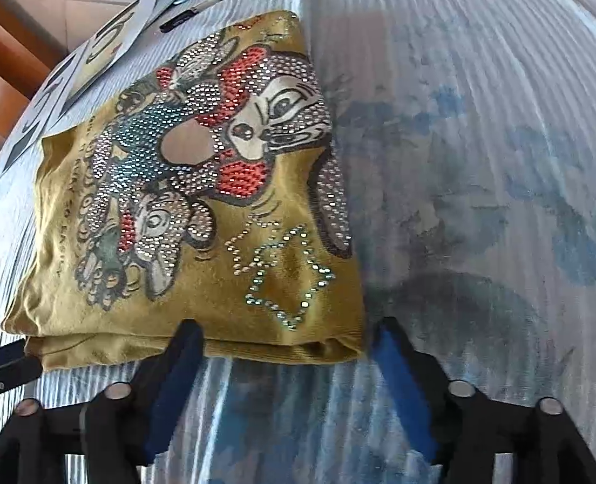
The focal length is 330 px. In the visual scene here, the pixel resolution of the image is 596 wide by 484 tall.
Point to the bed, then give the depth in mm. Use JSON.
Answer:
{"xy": [531, 141], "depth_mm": 127}

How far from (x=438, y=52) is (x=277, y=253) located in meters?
0.155

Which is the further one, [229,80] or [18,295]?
[18,295]

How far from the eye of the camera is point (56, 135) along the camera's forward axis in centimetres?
26.8

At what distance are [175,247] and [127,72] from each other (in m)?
0.302

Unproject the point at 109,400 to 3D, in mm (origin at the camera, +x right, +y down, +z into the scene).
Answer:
(-45, 39, 66)

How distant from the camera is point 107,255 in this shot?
0.179 metres

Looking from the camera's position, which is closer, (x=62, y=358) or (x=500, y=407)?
(x=500, y=407)

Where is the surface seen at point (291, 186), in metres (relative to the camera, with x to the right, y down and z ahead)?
(-0.003, -0.023, 0.141)

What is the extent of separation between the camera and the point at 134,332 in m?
0.148

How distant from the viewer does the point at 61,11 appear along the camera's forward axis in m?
0.564

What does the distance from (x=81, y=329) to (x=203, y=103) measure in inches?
6.32

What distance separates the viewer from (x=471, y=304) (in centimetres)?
11.6

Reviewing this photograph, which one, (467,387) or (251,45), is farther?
(251,45)

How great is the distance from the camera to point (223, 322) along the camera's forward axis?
0.131m

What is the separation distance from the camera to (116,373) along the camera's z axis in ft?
0.547

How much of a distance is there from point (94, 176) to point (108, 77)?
0.230 m

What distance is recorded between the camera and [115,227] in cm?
18.7
